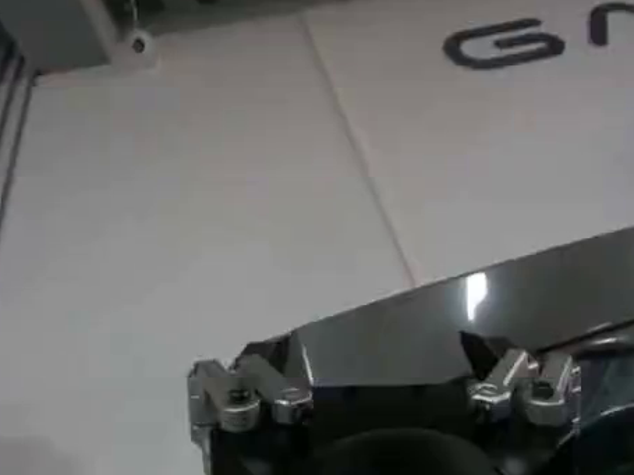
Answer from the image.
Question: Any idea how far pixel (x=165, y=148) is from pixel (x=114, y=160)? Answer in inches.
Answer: Approximately 7 inches.

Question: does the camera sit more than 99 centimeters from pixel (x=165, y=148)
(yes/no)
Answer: yes

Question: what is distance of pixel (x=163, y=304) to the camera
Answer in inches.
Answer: It's roughly 56 inches from the lens.

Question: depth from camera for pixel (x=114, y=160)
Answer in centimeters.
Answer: Close to 182 centimeters.

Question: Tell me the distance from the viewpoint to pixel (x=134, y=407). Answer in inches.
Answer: Maybe 49 inches.

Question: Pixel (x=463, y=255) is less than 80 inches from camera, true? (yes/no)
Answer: yes

